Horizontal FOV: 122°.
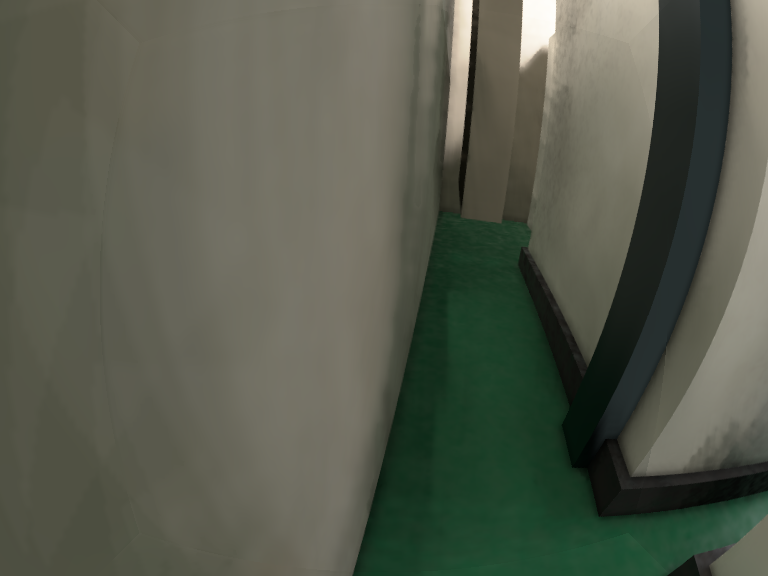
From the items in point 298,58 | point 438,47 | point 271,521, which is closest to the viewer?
point 298,58

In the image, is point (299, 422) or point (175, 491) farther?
point (299, 422)

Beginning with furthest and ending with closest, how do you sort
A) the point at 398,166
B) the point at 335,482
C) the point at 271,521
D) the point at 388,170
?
1. the point at 398,166
2. the point at 388,170
3. the point at 335,482
4. the point at 271,521

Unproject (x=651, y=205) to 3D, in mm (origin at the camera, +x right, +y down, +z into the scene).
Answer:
(471, -145, 505)

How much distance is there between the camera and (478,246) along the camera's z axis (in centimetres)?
201.3

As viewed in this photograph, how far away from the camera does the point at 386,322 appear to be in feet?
1.448

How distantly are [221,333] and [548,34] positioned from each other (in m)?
2.945

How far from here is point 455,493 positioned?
62.4 cm

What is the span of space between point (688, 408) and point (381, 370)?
52.8cm

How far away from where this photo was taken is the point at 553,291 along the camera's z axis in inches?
48.93

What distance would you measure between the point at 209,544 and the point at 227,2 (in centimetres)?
15.0

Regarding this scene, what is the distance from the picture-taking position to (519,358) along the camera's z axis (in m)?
1.050

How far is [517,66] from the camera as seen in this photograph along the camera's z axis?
3.515ft

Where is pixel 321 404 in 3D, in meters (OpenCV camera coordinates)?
(-0.036, 0.067, 0.198)

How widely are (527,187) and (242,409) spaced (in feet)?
9.173

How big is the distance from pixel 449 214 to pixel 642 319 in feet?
7.359

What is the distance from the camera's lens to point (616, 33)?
67.8 centimetres

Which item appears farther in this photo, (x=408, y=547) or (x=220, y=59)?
(x=408, y=547)

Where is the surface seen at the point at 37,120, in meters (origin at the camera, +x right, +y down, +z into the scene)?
(-0.048, -0.023, 0.030)

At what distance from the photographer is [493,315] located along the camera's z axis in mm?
1290

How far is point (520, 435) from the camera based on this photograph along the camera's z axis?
765mm

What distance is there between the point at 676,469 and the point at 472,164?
3.788 ft

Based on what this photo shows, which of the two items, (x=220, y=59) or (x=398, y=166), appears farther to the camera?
(x=398, y=166)
